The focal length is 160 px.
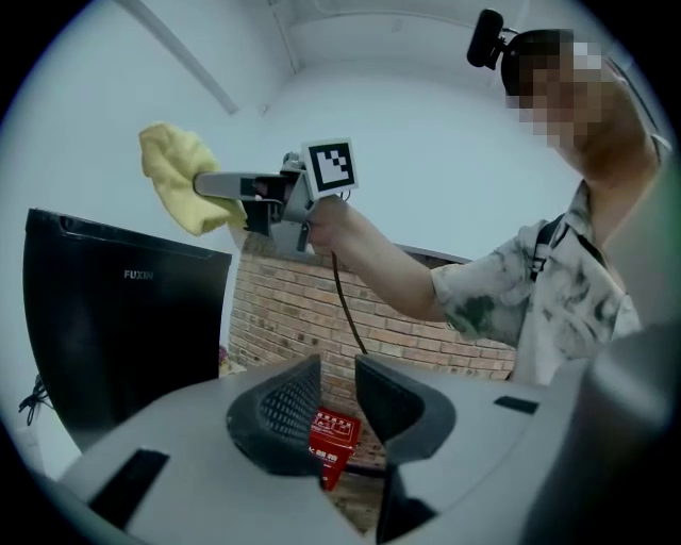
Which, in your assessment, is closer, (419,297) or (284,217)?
(284,217)

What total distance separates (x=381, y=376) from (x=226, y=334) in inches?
45.07

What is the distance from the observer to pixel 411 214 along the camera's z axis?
60.5cm

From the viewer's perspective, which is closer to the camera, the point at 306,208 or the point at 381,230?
the point at 306,208

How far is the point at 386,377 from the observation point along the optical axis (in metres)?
0.074

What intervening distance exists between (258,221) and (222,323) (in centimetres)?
96.6

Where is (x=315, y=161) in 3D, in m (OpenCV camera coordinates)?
(-0.027, -0.122, 0.152)

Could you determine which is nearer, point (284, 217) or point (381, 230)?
point (284, 217)

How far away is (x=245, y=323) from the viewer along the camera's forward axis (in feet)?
2.859

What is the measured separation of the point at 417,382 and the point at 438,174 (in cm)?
83.8

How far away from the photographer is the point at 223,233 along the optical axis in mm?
785

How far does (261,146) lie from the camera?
2.612 feet

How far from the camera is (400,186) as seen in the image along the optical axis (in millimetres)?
619

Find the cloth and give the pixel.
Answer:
(176, 186)

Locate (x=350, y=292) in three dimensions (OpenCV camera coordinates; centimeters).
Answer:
(5.0, 8.8, 77.6)

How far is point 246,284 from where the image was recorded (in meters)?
0.891

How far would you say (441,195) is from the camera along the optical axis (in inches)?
23.06

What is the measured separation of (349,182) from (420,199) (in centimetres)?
56.9
